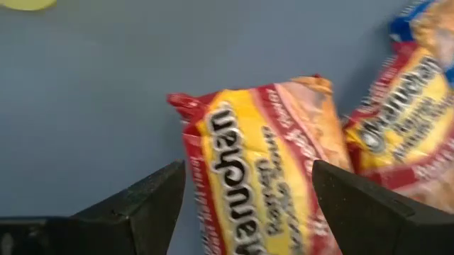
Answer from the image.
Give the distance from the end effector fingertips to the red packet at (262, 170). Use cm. 0.8
